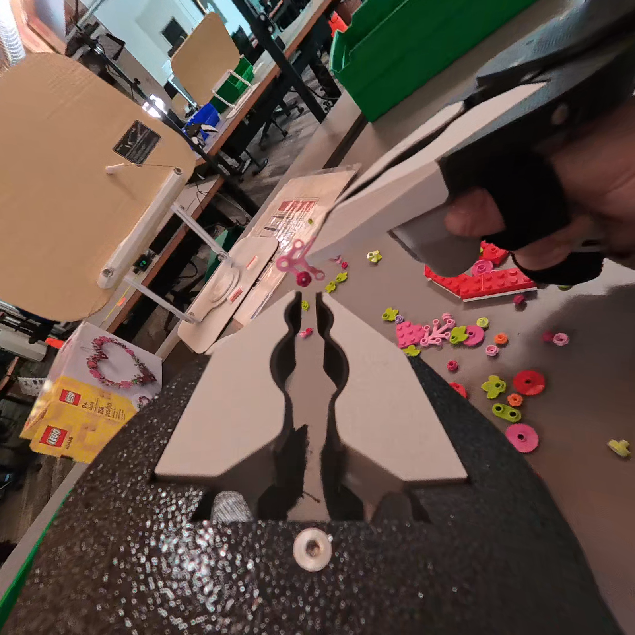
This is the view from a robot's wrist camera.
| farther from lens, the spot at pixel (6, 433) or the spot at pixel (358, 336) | The spot at pixel (6, 433) |
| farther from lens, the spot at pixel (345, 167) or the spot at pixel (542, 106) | The spot at pixel (345, 167) |
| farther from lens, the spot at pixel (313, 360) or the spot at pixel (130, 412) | The spot at pixel (130, 412) |
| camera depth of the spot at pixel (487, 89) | 15 centimetres |
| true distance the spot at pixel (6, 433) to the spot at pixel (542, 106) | 465 centimetres |
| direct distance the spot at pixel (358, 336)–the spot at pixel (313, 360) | 23 centimetres |
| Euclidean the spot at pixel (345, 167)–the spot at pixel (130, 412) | 48 centimetres |
